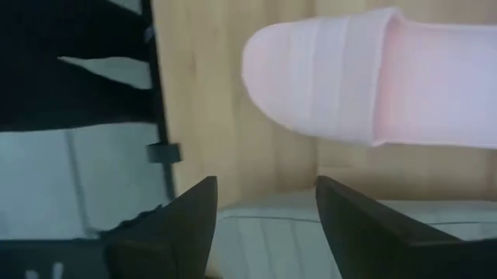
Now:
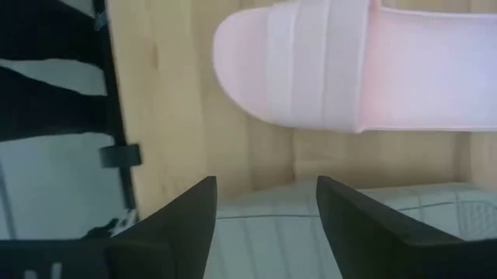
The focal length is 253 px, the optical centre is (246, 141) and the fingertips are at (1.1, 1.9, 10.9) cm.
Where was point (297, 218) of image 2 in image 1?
[310, 222]
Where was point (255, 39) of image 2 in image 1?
[281, 53]
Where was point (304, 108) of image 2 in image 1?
[322, 119]
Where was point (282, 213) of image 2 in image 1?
[297, 216]
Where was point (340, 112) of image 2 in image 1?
[355, 126]
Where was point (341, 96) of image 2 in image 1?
[356, 111]
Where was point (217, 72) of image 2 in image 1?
[246, 82]
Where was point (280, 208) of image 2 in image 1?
[297, 211]
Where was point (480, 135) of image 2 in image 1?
out of view
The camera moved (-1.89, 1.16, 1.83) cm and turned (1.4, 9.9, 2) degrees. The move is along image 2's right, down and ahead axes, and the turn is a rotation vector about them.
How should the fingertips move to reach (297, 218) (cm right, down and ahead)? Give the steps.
In image 1: (310, 222)
Lens distortion: small
Without the rotation = (310, 222) rotated by (-1.4, -9.9, -2) degrees = (268, 225)
Parallax in x = 268 − 297 = -29 px
Pixels from centre = 268 − 246 = 22 px
Depth = (focal length × move right − pixels from centre × move ahead) ÷ parallax = (253 × (-1.89) − 22 × 1.83) ÷ (-29) = (-478.17 − 40.26) ÷ (-29) = -518.43 ÷ (-29) = 17.9 cm
Right of the camera = (x − centre x) × depth ÷ focal length = (297 − 246) × 17.9 ÷ 253 = 3.6 cm
Down from the camera = (y − centre y) × depth ÷ focal length = (218 − 141) × 17.9 ÷ 253 = 5.4 cm
From the fingertips = (right, down, depth) − fingertips = (3.6, 5.4, 17.9) − (1.1, 1.9, 10.9) = (2.5, 3.5, 7.0) cm
Between the fingers? no
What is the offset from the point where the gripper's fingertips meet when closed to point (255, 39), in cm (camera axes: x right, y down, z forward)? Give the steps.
In image 1: (281, 53)
Lens distortion: small
Without the rotation = (281, 53) rotated by (-1.4, -9.9, -2) degrees = (234, 60)
Parallax in x = 234 − 255 = -21 px
Pixels from centre = 234 − 246 = -12 px
Depth = (focal length × move right − pixels from centre × move ahead) ÷ parallax = (253 × (-1.89) − (-12) × 1.83) ÷ (-21) = (-478.17 − (-21.96)) ÷ (-21) = -456.21 ÷ (-21) = 21.7 cm
Right of the camera = (x − centre x) × depth ÷ focal length = (255 − 246) × 21.7 ÷ 253 = 0.8 cm
Down from the camera = (y − centre y) × depth ÷ focal length = (39 − 141) × 21.7 ÷ 253 = -8.7 cm
From the fingertips = (right, down, depth) − fingertips = (0.8, -8.7, 21.7) − (1.1, 1.9, 10.9) = (-0.3, -10.6, 10.8) cm
Between the fingers? no
